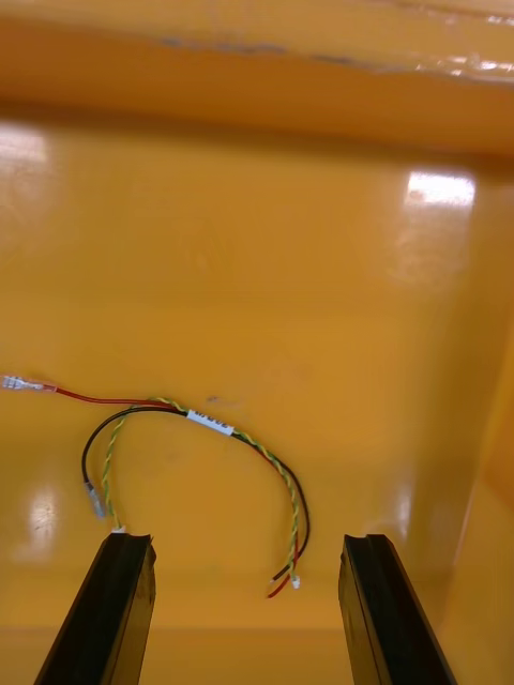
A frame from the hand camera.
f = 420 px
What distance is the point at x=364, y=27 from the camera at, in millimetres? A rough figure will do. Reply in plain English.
Looking through the camera, the point at x=364, y=27 is about 119 mm away.
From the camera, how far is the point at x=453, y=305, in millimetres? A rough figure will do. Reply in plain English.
Measured from the camera, the point at x=453, y=305 is 205 mm away.
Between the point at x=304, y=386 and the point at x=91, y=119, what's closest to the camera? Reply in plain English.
In the depth comparison of the point at x=304, y=386 and the point at x=91, y=119, the closer one is the point at x=91, y=119.
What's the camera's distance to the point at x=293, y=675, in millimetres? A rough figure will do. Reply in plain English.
The distance between the lens and the point at x=293, y=675 is 225 mm.
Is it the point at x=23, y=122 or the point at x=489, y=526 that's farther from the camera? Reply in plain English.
Between the point at x=489, y=526 and the point at x=23, y=122, the one that lies farther from the camera is the point at x=489, y=526.
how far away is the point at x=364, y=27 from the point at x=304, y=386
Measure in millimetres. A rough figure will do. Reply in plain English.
The distance of the point at x=304, y=386 from the point at x=364, y=27 is about 143 mm.
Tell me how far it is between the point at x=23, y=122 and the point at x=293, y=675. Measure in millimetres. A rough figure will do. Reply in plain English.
Straight-line distance, the point at x=23, y=122 to the point at x=293, y=675: 299 mm.
